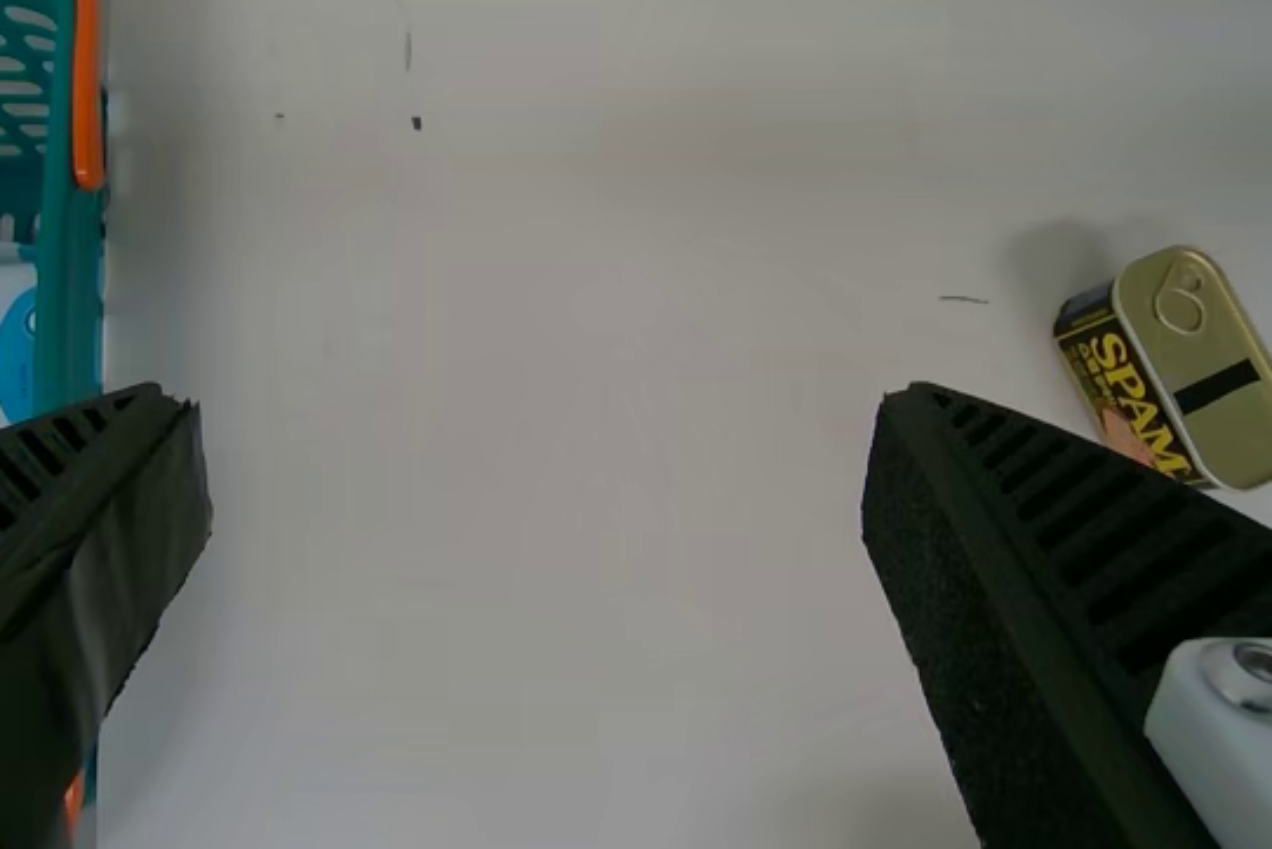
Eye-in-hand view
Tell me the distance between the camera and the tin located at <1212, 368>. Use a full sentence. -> The camera sees the tin located at <1212, 368> at a depth of 36.8cm.
